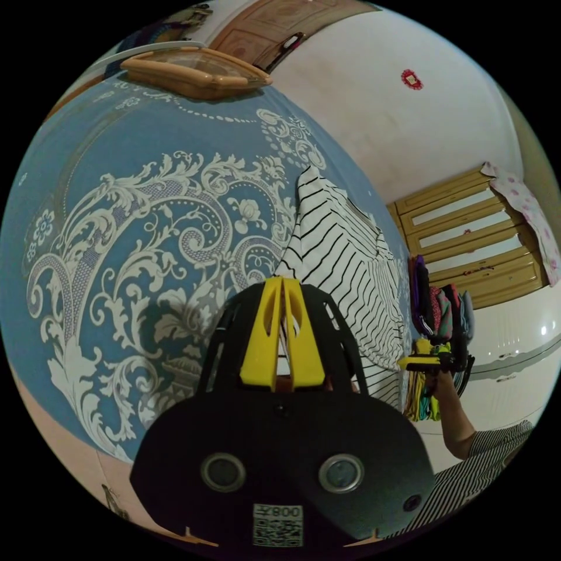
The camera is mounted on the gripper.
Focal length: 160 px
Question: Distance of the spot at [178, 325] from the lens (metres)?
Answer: 0.165 metres

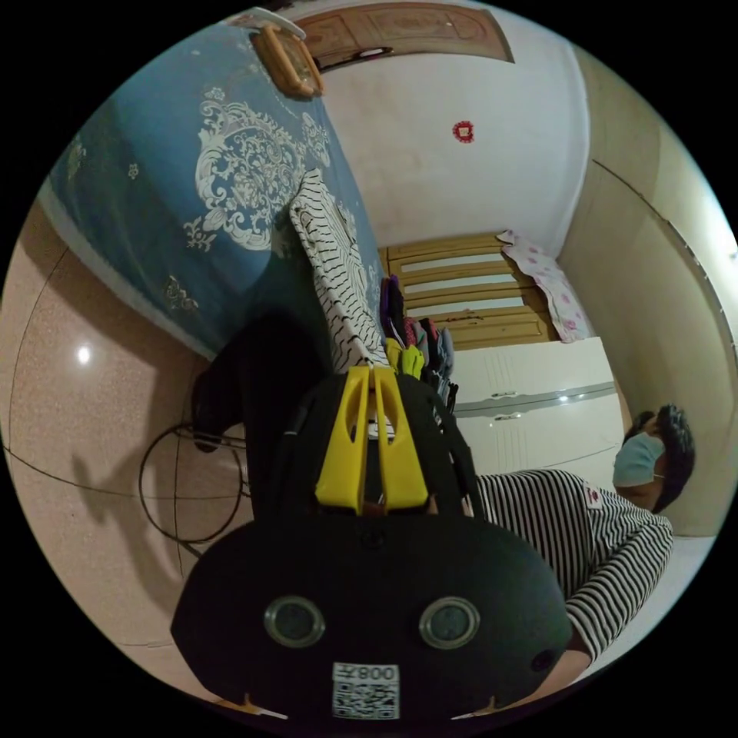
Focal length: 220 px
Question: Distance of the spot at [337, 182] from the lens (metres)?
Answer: 0.799 metres

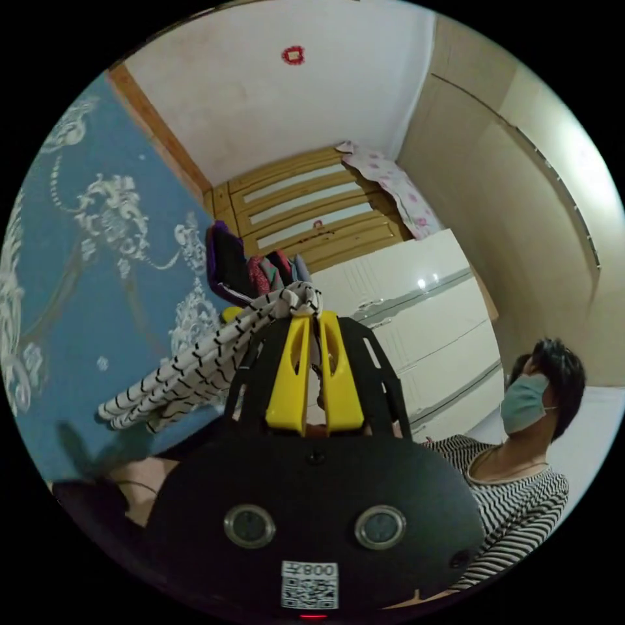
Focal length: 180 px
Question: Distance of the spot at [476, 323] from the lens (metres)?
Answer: 1.791 metres

